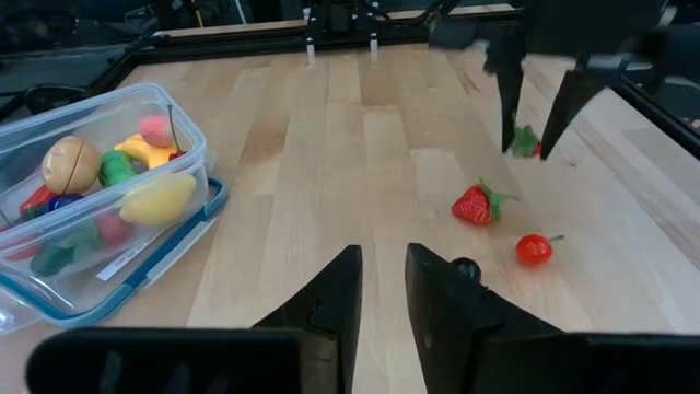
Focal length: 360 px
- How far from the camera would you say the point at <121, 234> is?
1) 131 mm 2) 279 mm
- 2)
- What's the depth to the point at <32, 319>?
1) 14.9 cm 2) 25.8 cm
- 2)
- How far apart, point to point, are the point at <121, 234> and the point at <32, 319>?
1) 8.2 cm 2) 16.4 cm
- 1)
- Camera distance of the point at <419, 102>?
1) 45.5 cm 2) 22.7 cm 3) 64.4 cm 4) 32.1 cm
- 1)
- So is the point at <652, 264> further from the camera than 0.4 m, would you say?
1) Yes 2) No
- 2)
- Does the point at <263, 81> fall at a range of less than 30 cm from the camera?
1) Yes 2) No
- 2)
